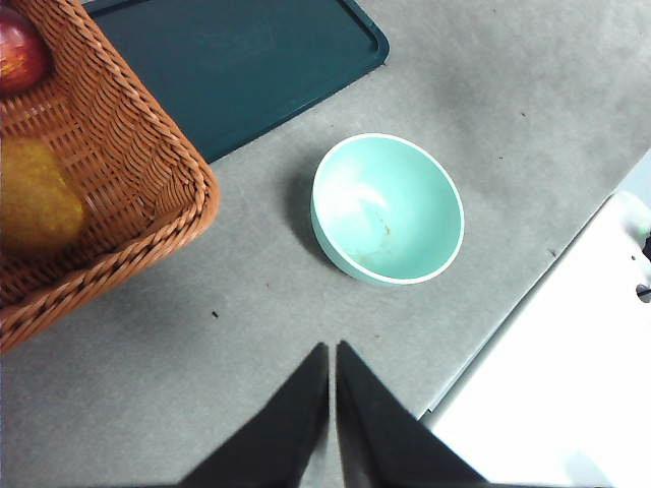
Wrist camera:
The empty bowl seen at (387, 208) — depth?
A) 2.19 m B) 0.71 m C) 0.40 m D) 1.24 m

C)

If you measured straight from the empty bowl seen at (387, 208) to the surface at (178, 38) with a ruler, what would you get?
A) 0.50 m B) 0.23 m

B)

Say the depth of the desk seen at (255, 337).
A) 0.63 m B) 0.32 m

B)

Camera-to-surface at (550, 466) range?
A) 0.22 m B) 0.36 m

B)

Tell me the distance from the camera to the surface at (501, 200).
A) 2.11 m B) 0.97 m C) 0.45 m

C)

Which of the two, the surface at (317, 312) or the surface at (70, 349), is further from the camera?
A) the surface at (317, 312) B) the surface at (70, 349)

A)

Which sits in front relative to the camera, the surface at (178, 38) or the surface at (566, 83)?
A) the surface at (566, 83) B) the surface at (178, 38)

B)

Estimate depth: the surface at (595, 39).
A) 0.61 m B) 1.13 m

A)

